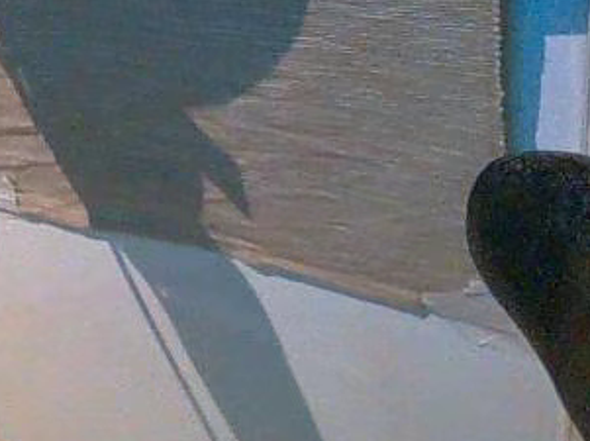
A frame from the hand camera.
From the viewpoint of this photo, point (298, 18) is 269 mm away.
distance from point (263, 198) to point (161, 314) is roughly 163 mm
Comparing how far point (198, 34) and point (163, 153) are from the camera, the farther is point (163, 153).
